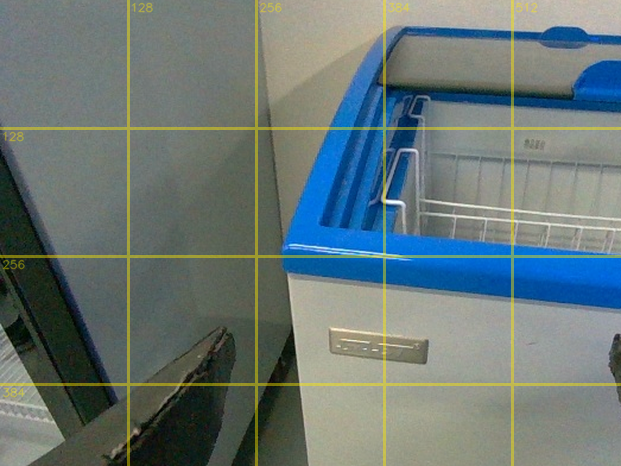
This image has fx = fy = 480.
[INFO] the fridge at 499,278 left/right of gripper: right
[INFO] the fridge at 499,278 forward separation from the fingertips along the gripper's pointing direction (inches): 6.3
